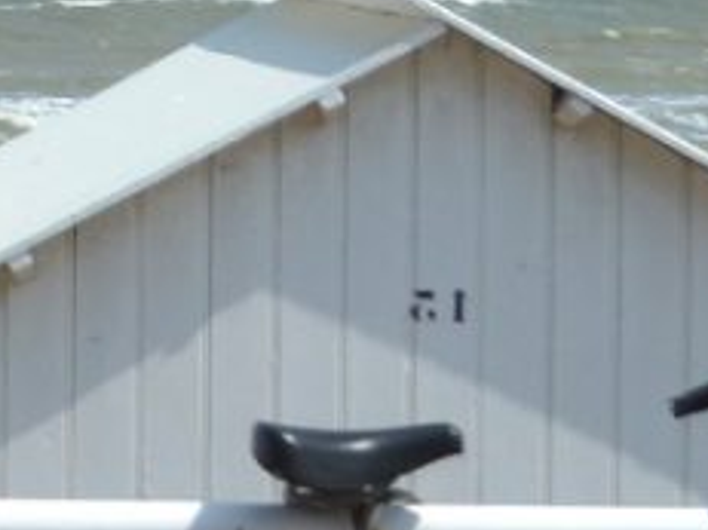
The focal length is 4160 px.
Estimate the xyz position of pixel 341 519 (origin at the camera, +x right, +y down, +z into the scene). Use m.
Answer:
(-0.01, 0.24, 3.96)

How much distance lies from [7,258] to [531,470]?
105 cm

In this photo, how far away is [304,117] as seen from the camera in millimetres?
7539

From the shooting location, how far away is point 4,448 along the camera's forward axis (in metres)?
7.49

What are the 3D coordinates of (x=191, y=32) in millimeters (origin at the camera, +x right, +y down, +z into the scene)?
(-2176, -3127, 55855)

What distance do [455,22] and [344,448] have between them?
367 cm

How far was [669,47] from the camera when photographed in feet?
170

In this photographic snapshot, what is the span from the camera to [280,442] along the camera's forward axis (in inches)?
156

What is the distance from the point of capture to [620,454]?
769 centimetres

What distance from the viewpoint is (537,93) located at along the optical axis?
7634mm

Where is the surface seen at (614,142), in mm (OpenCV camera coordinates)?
(472, -223, 7655)

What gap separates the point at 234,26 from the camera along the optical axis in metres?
8.93

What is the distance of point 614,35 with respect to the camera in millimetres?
54428

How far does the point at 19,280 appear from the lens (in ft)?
24.5
